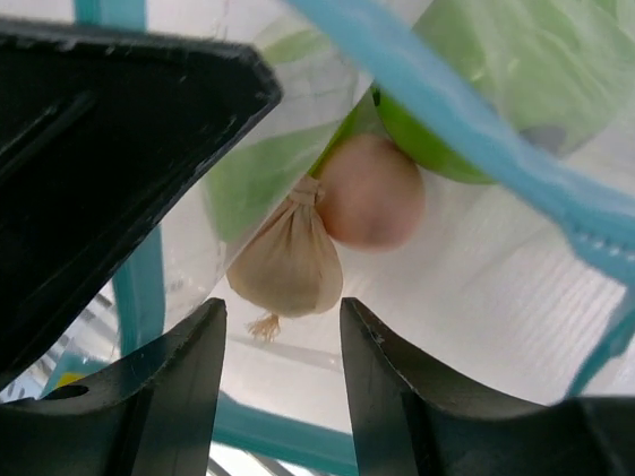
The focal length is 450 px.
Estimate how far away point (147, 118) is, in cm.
8.0
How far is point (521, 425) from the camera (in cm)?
4.2
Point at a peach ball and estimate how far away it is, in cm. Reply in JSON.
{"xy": [371, 191], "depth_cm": 18.8}
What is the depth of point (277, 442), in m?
0.26
